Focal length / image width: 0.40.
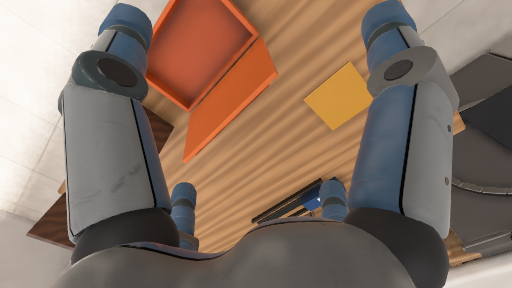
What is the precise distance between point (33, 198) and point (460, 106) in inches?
128.58

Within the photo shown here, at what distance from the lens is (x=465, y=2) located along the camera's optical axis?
1.043 m

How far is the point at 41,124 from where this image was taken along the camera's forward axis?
147.1 cm

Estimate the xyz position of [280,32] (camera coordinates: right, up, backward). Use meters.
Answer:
(0.046, 0.211, -0.405)

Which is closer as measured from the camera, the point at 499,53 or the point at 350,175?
the point at 350,175

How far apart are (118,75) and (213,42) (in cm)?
38.2

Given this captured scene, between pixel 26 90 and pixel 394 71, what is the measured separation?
1.951m

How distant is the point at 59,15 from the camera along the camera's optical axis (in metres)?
1.081

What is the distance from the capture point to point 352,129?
21.13 inches

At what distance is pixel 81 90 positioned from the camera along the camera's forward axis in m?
0.062

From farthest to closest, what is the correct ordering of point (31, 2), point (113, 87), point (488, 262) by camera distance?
1. point (31, 2)
2. point (488, 262)
3. point (113, 87)

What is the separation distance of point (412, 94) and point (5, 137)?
2364mm

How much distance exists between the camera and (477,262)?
82.7cm

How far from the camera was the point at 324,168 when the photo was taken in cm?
61.8

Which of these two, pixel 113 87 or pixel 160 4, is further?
pixel 160 4

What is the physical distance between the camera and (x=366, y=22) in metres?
0.107

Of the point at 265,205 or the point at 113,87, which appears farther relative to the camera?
the point at 265,205

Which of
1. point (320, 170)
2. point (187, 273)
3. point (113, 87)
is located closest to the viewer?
point (187, 273)

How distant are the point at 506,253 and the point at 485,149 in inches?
16.02

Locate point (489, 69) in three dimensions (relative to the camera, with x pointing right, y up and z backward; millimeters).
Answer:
(1200, 383, -1099)

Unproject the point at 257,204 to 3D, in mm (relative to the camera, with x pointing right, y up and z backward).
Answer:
(5, -203, -718)

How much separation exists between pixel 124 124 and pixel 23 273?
299.1cm

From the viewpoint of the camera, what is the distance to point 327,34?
16.03 inches
